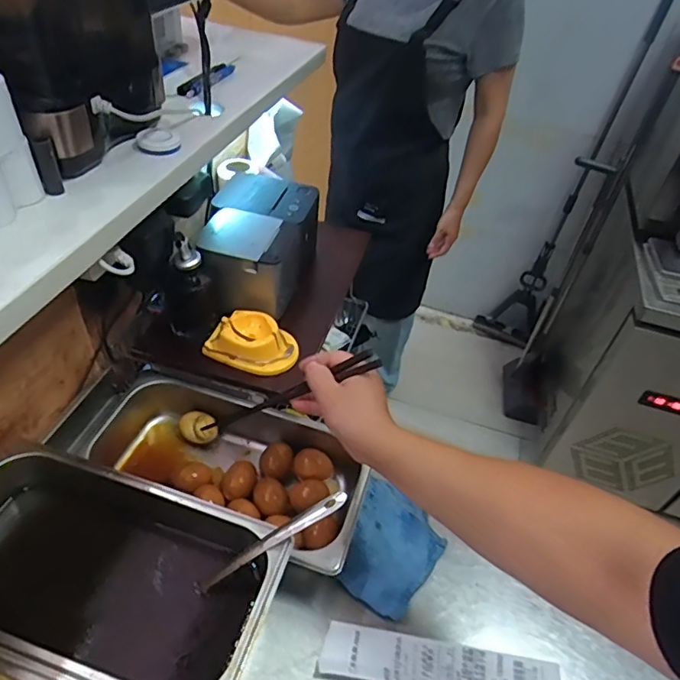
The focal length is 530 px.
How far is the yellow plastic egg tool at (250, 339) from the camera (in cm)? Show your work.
Opposite edges: (201, 349), (299, 349)
Physical size across the view ≈ 12.6 cm
Size in the image = 299 - 201 = 98 px
Distance from the camera = focal length · physical size / size in the image = 530 · 12.6 / 98 = 68.1 cm
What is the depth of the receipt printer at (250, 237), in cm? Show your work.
Opposite edges: (277, 176), (277, 320)
Physical size across the view ≈ 21.0 cm
Size in the image = 320 - 176 = 144 px
Distance from the camera = focal length · physical size / size in the image = 530 · 21.0 / 144 = 77.3 cm
